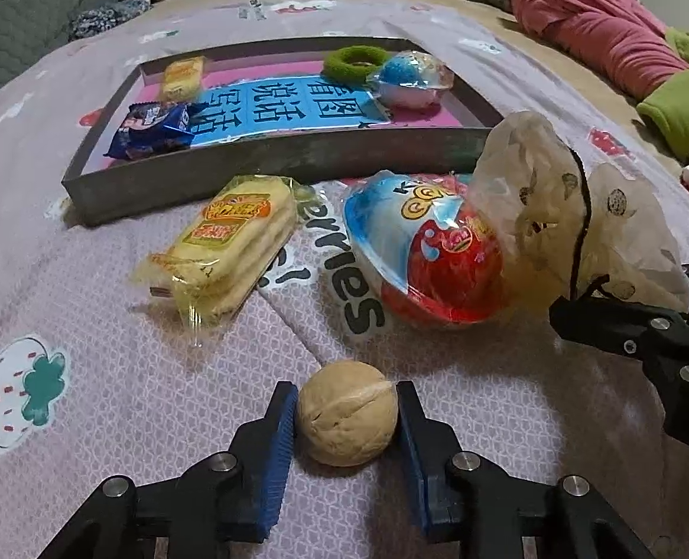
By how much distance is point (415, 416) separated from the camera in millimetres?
98

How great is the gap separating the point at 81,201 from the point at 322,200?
6.02 inches

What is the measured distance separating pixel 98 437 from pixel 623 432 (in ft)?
0.692

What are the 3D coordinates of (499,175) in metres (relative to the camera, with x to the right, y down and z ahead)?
(0.054, -0.037, 0.117)

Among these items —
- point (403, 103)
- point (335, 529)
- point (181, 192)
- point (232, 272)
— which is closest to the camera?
point (335, 529)

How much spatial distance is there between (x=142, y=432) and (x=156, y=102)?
254 millimetres

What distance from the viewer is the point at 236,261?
0.464 ft

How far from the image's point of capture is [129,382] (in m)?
0.124

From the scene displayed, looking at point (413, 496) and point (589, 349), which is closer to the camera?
point (413, 496)

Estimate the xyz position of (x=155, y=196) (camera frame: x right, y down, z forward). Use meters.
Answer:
(-0.114, -0.051, 0.195)

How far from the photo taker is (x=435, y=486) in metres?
0.071

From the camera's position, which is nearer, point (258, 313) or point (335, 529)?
point (335, 529)

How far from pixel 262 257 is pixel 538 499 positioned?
0.139m

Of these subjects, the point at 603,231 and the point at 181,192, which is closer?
the point at 603,231

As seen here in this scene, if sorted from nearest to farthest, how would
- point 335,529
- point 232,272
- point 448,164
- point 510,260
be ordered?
1. point 335,529
2. point 510,260
3. point 232,272
4. point 448,164

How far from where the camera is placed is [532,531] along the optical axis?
5.8cm

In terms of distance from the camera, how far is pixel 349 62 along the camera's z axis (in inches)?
13.16

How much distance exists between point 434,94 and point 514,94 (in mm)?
149

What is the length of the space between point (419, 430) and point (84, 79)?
56.0 centimetres

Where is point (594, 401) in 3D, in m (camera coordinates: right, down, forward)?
(0.103, 0.049, 0.119)

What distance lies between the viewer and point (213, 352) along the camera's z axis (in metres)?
0.136

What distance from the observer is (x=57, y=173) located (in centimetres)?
22.1

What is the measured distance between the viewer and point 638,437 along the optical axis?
107 mm
